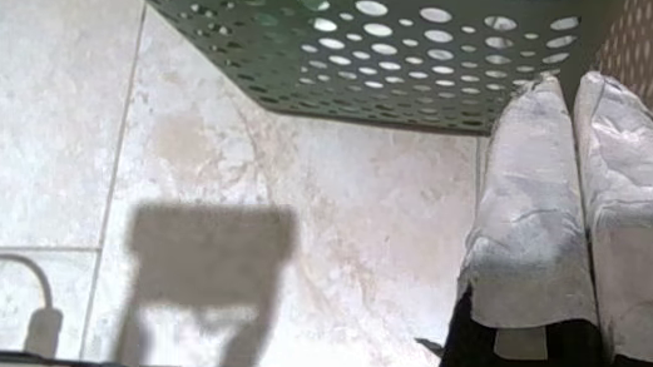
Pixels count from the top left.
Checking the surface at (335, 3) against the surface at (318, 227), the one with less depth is the surface at (335, 3).
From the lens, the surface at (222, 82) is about 795 mm away.
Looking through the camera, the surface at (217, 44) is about 606 mm away.
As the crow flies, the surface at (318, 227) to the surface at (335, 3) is 283 mm.
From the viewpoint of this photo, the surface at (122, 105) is 805 mm away.
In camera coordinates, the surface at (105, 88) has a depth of 814 mm.
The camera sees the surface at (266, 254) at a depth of 734 mm.
